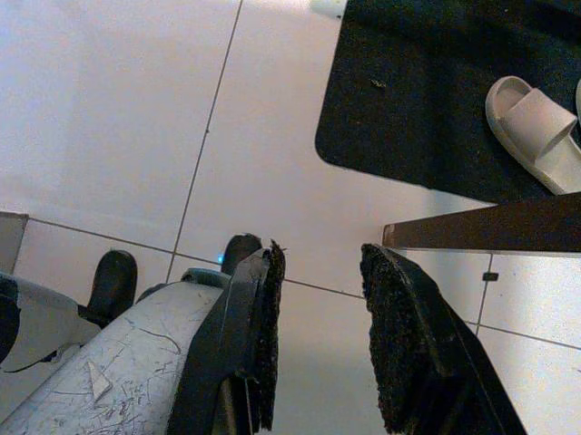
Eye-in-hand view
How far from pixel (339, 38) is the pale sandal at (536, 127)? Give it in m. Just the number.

0.387

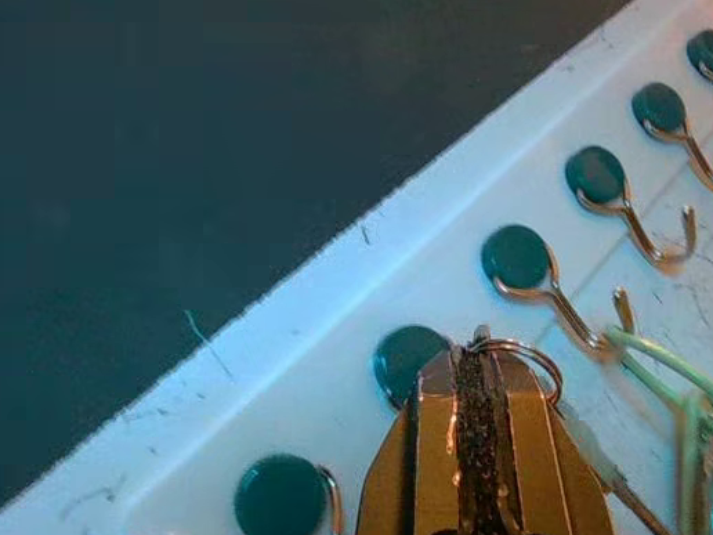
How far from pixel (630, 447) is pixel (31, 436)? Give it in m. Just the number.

0.141

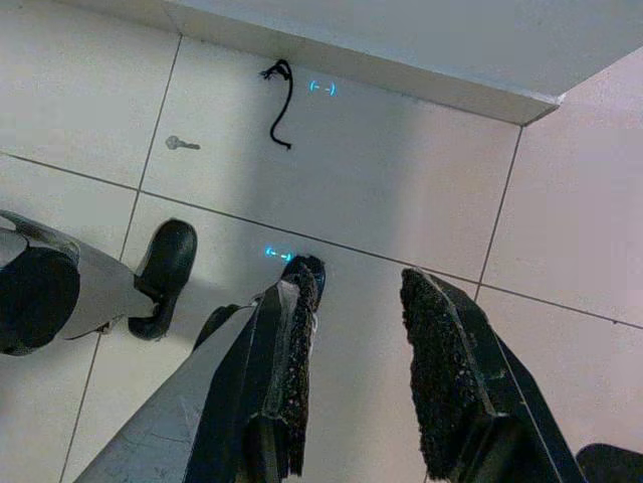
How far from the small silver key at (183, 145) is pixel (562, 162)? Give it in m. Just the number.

0.614

